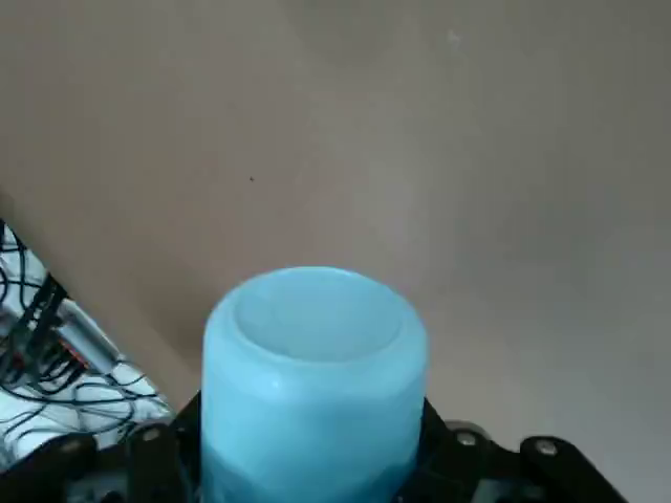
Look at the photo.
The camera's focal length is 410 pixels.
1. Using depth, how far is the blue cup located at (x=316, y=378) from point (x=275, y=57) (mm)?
329 mm.
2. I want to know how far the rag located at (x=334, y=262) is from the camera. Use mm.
Not visible.
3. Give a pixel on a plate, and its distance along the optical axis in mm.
Can't see any plate.
